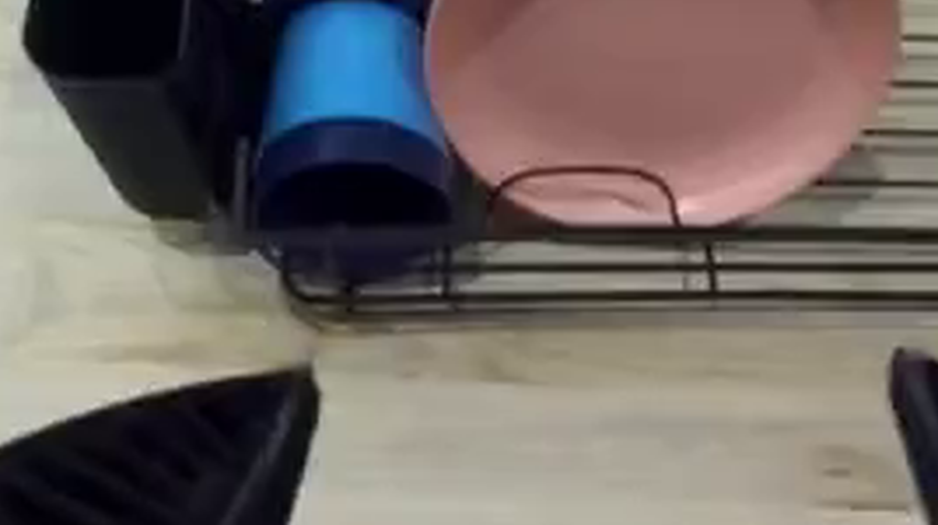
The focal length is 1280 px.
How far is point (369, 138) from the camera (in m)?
0.46
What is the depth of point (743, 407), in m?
0.52
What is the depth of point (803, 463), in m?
0.51
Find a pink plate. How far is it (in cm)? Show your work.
Position in the image: (659, 40)
Edges: (428, 31), (897, 31)
Apparent size = 897 - 428 = 469 px
Physical size: about 17.2 cm
Distance from the camera = focal length * physical size / apparent size = 1280 * 17.2 / 469 = 46.9 cm
